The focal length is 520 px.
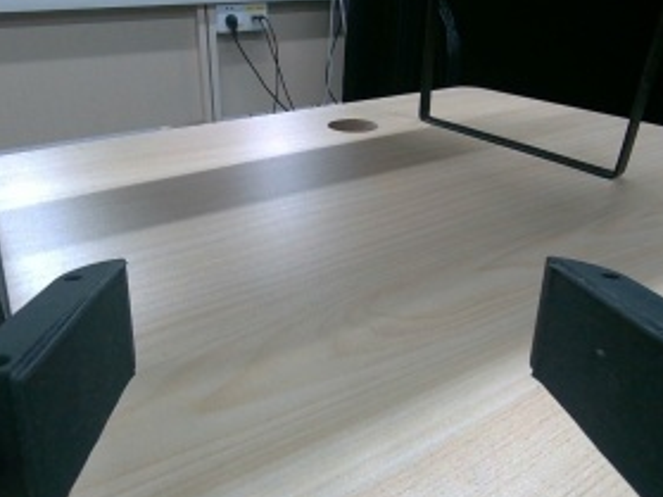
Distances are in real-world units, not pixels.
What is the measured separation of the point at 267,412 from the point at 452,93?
57.3 centimetres

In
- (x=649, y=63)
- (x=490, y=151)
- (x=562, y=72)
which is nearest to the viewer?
(x=649, y=63)

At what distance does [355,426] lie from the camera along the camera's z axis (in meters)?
0.172

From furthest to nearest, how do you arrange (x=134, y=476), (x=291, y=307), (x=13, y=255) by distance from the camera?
(x=13, y=255) > (x=291, y=307) > (x=134, y=476)

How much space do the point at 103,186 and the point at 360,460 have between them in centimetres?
28.0

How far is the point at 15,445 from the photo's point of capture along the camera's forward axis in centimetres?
6.1

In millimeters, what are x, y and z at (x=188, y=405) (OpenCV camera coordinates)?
(-50, 55, 176)

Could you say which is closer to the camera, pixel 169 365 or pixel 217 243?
pixel 169 365

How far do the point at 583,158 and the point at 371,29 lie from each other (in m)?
0.980

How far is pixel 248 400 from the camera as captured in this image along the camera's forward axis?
7.06 inches

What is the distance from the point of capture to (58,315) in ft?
0.241

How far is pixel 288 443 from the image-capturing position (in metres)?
0.164

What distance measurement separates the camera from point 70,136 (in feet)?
4.215

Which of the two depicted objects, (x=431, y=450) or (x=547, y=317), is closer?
(x=547, y=317)

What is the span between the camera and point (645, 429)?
0.253 ft

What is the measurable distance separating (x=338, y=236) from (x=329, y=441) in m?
0.147

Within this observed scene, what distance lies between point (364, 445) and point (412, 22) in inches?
48.25

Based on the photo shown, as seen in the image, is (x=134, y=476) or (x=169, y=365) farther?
(x=169, y=365)

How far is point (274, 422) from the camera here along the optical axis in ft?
0.562

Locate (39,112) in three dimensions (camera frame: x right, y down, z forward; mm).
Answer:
(-726, -337, 1224)

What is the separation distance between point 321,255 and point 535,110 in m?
0.420

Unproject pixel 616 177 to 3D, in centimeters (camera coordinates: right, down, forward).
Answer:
(21.1, -5.3, 39.8)

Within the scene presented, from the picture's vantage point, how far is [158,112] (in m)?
1.380
